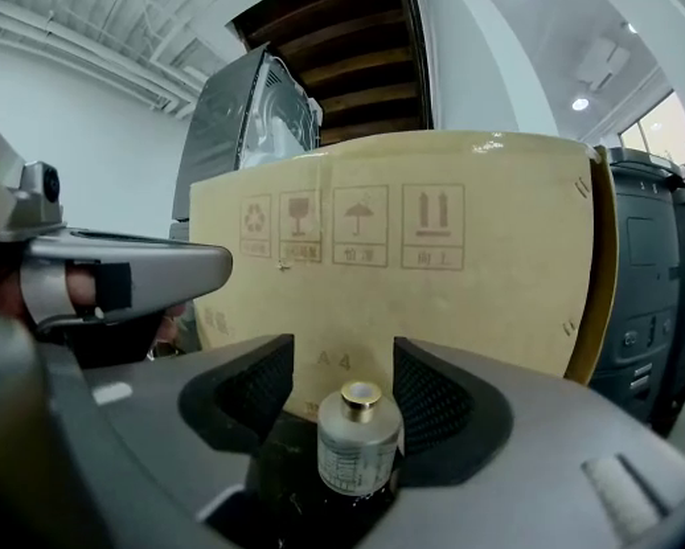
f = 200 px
So how far away from us is the point at (266,82) in this picture (centimeters)?
55.8 cm

please estimate depth for the point at (398,97)
Report lengths in centimeters.
105.6 cm

Who's closer to the camera, the point at (212,335) or the point at (340,283)?
the point at (340,283)

The point at (415,267) — depth (centimeters)?
15.2 cm

How far are the point at (398,97) and the point at (212,335) from each other (centimeters)?
167.0 cm

